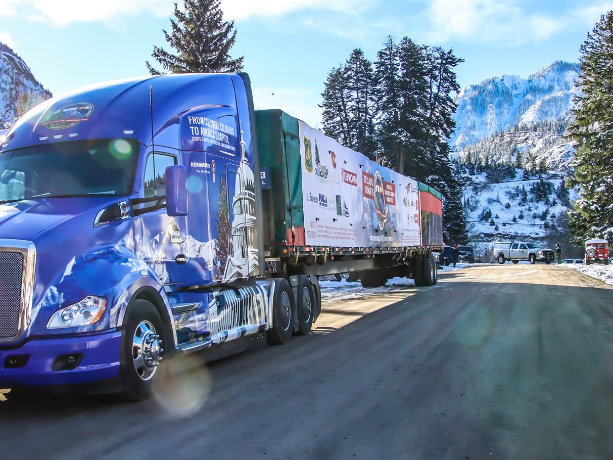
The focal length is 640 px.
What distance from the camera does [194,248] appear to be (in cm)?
735

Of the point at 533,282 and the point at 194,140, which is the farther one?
the point at 533,282

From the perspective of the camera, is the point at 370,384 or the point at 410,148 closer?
the point at 370,384

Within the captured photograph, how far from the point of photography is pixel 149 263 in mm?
6439

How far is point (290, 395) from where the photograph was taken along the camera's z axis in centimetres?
609

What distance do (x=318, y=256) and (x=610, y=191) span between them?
3252 centimetres

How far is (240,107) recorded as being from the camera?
9.04m

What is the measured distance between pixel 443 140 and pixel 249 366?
1760 inches

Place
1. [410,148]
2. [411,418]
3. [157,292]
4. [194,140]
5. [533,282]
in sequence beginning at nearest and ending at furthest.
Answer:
[411,418] < [157,292] < [194,140] < [533,282] < [410,148]

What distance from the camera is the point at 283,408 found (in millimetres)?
5584

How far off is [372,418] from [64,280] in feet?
9.24

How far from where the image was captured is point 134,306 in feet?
19.4

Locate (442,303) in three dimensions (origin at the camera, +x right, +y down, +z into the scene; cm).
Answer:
(331, 179, 1546)

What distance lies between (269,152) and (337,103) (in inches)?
1876

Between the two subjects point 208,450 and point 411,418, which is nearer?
point 208,450

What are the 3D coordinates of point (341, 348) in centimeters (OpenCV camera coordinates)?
(49, 167, 902)

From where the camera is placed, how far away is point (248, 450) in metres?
4.38

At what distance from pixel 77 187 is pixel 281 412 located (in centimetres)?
302

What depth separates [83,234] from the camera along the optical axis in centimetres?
569

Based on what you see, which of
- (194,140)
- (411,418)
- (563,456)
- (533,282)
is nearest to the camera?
(563,456)

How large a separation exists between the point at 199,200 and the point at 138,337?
2148mm

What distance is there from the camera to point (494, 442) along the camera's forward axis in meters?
4.46

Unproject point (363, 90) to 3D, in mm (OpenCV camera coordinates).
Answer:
(5045, -12346, 56147)
